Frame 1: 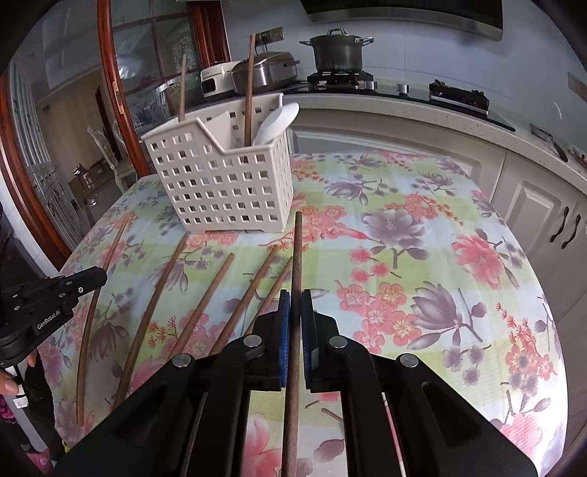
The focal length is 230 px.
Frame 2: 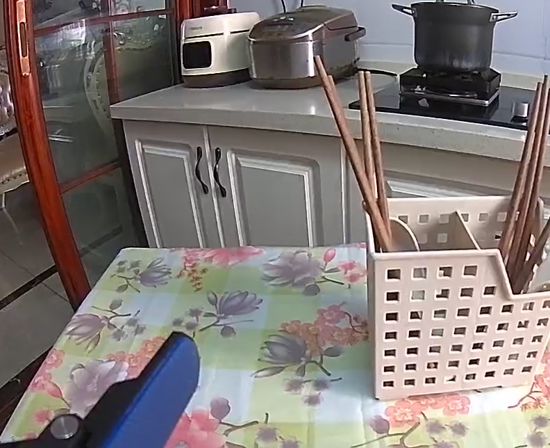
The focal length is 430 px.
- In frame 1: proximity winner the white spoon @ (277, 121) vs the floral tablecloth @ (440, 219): the white spoon
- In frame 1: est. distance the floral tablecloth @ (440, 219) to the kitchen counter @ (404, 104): 357 millimeters
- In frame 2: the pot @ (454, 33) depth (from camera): 807 millimeters
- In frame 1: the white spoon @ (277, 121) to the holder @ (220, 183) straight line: 87 millimeters
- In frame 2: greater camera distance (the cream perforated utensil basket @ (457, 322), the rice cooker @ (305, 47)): the rice cooker
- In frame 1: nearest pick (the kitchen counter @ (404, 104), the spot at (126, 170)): the kitchen counter @ (404, 104)
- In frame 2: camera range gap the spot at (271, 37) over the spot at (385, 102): 186 millimeters
